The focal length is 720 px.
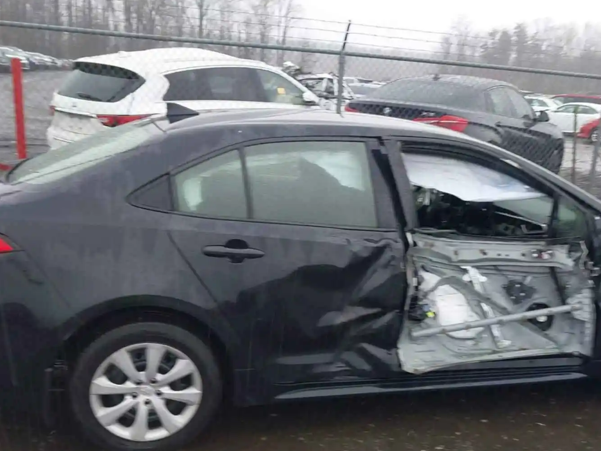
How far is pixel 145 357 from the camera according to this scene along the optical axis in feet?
11.2

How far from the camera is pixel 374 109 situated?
898cm

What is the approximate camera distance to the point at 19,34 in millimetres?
10203

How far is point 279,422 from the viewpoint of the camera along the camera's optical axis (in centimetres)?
390

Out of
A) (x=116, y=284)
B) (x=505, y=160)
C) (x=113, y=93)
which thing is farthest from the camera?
(x=113, y=93)

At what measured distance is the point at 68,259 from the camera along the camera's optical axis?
332 cm

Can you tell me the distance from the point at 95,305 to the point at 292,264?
0.92 metres

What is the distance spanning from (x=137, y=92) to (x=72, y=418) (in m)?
5.07

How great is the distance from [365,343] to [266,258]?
0.69 m

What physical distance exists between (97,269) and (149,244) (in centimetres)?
25

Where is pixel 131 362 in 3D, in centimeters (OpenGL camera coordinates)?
(-78, -64, -339)

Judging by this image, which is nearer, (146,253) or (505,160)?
(146,253)

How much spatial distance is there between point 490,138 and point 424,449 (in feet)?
19.1

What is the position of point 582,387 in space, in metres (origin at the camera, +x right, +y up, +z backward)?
(1.78, -1.02, -4.43)

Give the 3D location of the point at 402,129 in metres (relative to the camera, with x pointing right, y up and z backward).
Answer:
(0.55, 0.52, -3.91)

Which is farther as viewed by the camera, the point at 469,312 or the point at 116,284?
the point at 469,312

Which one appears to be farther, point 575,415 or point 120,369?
point 575,415

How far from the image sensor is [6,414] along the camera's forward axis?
3883 millimetres

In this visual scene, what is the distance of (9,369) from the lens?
10.9 feet

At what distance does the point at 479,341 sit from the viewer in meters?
4.01

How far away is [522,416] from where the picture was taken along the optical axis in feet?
13.2

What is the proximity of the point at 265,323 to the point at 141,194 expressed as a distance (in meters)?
0.84

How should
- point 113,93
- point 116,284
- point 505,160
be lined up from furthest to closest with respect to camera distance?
1. point 113,93
2. point 505,160
3. point 116,284
